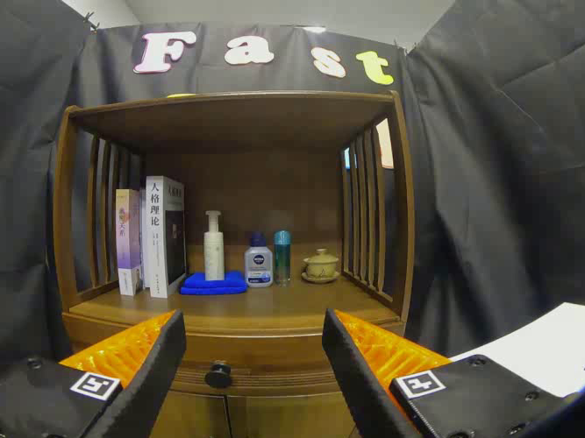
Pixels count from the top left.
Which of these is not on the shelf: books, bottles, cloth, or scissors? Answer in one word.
Scissors

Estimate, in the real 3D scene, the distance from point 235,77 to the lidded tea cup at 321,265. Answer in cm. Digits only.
103.8

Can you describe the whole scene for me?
A brown wooden cabinet with slatted sides stands in front of dark hanging fabric, with colourful letters stuck up above it. On its open shelf are books, a few bottles, a folded cloth and a lidded cup. Black gripper fingers with orange inserts come in from the lower part of the view.

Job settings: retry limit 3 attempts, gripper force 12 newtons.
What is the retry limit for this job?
The retry limit is 3 attempts.

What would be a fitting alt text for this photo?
A robot gripper's two fingers reach toward a wooden cabinet shelf holding books, toiletries and a lidded cup.

